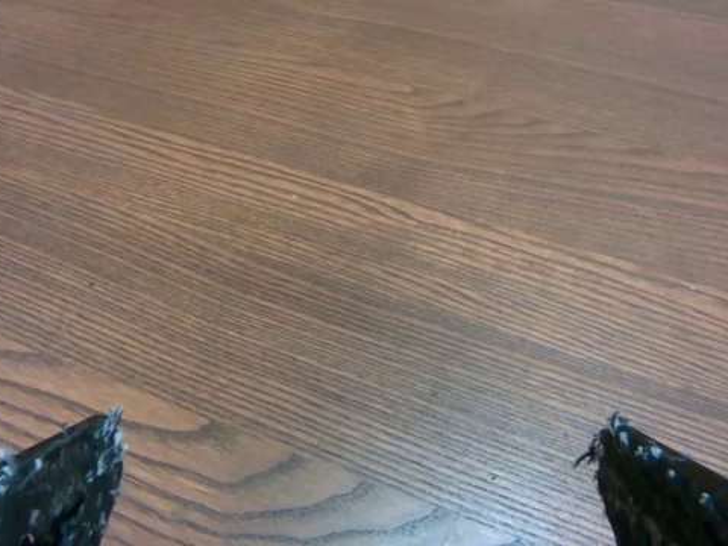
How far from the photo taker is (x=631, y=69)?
416 millimetres

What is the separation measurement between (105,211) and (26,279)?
55mm

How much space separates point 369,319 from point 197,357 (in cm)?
8.4

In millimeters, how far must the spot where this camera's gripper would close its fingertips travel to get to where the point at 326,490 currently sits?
117

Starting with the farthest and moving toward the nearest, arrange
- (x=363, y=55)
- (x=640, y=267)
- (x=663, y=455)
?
(x=363, y=55) > (x=640, y=267) > (x=663, y=455)

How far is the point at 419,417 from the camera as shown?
0.719ft

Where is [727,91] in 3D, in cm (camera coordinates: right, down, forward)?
(30.1, -15.0, 40.3)

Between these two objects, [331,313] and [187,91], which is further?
[187,91]

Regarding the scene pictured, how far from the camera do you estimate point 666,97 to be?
0.391 metres

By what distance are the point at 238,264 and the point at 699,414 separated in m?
0.238

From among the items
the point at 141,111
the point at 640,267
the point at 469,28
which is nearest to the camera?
the point at 640,267

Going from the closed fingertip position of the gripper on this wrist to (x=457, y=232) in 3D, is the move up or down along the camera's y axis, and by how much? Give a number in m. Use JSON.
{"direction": "up", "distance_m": 0.057}

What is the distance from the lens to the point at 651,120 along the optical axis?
14.56 inches

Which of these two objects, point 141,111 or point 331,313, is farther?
point 141,111

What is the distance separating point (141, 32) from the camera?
40.5cm

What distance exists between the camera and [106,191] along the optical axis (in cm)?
29.2

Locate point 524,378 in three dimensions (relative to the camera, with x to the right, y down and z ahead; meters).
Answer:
(0.076, 0.050, 0.233)

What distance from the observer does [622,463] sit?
88 mm

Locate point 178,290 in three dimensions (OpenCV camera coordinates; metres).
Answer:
(-0.095, 0.009, 0.253)

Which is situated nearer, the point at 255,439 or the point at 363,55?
the point at 255,439

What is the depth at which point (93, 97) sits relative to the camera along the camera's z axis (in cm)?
34.6

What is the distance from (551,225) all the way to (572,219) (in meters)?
0.016

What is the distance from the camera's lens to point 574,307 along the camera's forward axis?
26.0cm

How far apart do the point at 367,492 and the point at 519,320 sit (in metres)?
0.115

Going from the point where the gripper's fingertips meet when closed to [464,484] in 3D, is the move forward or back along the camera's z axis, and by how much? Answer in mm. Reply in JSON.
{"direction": "forward", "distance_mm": 107}

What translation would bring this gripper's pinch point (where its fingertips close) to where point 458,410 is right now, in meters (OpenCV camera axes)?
(0.043, 0.028, 0.127)

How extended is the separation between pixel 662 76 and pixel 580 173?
170mm
